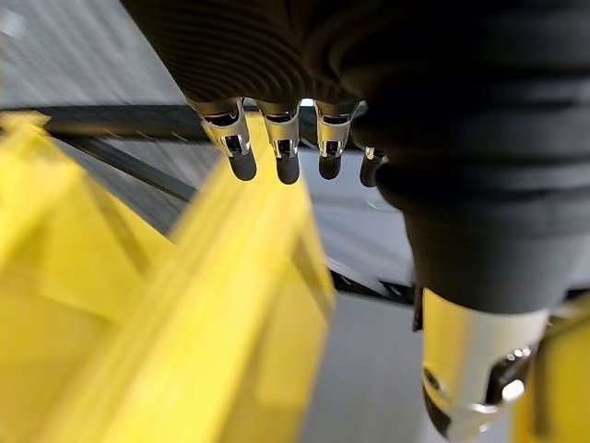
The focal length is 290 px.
Question: How much distance separates the camera from point <248, 85> in centimeters? Roughly is fine. Spell it out.
Answer: Nine centimetres.

Question: How much distance separates the camera from point <11, 96> in centimeters? Roughly is fine. Spell it out.
Answer: Fifty-five centimetres.

Question: How much distance separates the camera from point <257, 363> in centimeters? Roughly is fine. Spell it out.
Answer: Twenty-nine centimetres.

Question: How much distance separates the camera from point <236, 207> in centimeters? Roughly is fine. Spell it out.
Answer: Twenty-four centimetres.

Question: How much distance separates the camera from point <178, 285> in centimeters? Roughly is fine. Spell it out.
Answer: Twenty-one centimetres.

Question: How much distance separates the camera from point <79, 41> in centimeters? Roughly is fine. Spell it out.
Answer: Sixty-five centimetres.

